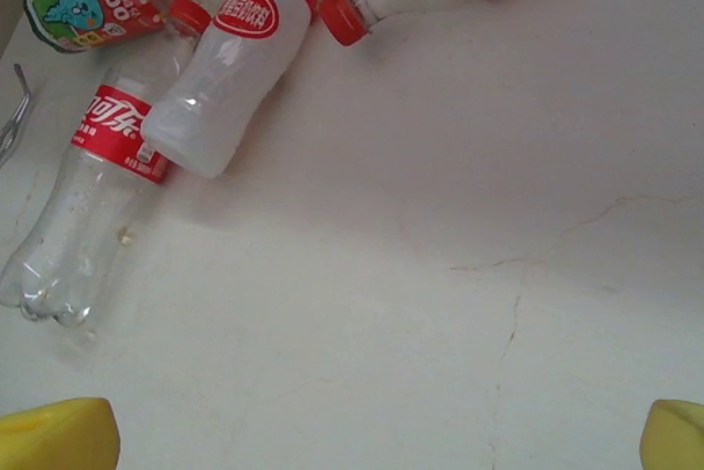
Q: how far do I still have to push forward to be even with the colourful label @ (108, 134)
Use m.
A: Still 0.269 m.
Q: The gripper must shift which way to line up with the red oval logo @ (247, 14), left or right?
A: Left, no doubt.
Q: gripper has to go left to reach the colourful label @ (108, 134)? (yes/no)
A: Yes
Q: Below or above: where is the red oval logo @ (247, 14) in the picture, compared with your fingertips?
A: In the picture, the red oval logo @ (247, 14) is above the fingertips.
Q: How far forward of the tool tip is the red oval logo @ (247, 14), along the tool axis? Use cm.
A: 27.9 cm.
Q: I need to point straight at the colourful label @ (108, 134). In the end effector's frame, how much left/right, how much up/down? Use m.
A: The gripper should go 0.177 m left and 0.024 m down.
